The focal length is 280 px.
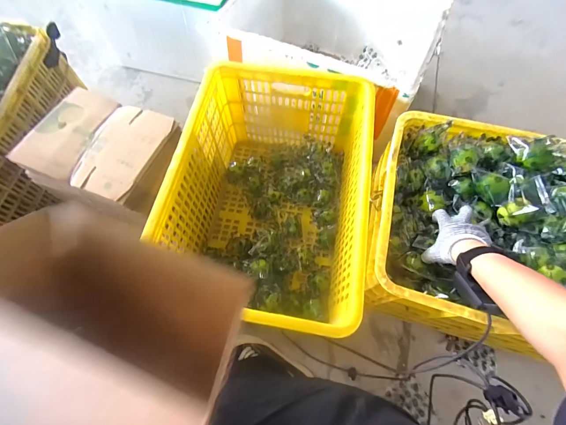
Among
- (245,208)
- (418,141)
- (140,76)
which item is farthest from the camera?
(140,76)

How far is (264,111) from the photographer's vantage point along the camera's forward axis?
83.6 cm

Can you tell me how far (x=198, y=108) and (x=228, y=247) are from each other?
0.372m

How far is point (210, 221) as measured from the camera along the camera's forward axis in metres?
0.831

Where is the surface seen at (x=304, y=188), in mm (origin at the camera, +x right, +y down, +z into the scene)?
(67, -75, 865)

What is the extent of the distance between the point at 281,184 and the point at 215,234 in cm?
24.9

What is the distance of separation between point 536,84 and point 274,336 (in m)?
1.291

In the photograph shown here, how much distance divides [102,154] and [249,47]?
0.464 meters

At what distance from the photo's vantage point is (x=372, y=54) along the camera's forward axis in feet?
3.394

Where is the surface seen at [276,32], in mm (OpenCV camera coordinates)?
(-25, -716, 1120)

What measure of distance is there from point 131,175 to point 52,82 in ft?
1.707

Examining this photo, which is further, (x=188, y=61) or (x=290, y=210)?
(x=188, y=61)

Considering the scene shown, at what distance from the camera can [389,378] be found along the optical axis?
2.204ft

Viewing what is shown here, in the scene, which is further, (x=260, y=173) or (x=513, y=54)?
(x=513, y=54)

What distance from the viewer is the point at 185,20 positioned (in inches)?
34.17

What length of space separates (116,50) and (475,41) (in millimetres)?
1415

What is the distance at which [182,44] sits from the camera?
971 millimetres

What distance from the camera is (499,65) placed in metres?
1.102

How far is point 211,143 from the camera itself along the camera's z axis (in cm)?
75.1

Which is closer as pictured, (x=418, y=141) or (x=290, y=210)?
(x=418, y=141)

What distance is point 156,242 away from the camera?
54.2cm

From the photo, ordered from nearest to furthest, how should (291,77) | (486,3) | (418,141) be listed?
(418,141) < (291,77) < (486,3)

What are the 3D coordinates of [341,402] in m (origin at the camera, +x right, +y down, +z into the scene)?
(0.082, 0.265, 0.391)
